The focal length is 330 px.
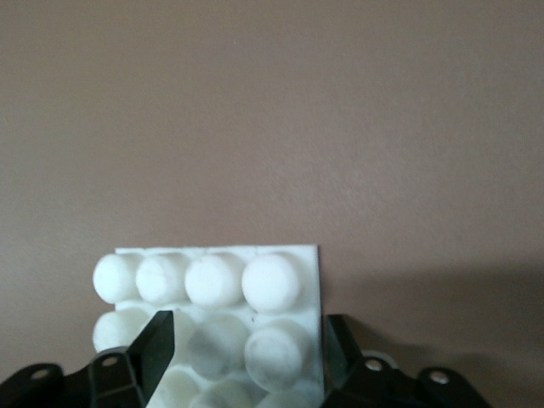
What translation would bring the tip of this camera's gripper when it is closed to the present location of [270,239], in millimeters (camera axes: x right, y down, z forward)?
(9, -42, 8)

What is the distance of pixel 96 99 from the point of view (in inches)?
9.14

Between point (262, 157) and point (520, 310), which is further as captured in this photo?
point (262, 157)

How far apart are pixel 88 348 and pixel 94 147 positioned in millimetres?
139

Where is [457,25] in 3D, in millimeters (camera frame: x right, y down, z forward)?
(80, -78, 142)

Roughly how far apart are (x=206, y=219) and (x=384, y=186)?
9.8 cm

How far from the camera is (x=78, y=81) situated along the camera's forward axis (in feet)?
0.793

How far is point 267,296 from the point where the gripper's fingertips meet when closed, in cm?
2.9

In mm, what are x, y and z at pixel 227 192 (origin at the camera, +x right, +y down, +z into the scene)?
(-26, -7, 184)

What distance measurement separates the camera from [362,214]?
154mm

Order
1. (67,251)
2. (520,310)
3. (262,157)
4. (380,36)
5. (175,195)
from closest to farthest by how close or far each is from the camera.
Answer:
(520,310) < (380,36) < (262,157) < (175,195) < (67,251)

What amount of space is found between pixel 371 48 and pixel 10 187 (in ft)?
0.954

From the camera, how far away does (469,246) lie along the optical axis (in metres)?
0.136

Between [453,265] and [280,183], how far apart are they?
0.289ft

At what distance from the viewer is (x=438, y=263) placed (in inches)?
5.54

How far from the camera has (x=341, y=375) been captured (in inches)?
4.63

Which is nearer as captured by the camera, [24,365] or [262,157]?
[262,157]

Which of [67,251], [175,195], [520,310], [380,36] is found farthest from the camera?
[67,251]

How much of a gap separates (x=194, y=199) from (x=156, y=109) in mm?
66

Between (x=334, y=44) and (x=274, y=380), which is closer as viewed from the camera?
(x=274, y=380)

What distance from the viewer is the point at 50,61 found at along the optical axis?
0.257 m

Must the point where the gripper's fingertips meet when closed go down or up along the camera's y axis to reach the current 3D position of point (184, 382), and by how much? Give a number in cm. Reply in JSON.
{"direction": "down", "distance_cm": 2.5}

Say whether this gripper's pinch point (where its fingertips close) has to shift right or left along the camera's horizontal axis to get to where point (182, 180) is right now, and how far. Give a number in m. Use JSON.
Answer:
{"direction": "left", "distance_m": 0.044}

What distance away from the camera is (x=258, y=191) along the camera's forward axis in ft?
0.577

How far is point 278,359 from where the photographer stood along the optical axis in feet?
0.460

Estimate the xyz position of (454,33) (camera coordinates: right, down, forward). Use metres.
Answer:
(0.077, -0.074, 0.140)

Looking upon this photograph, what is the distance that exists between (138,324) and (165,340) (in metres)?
0.034
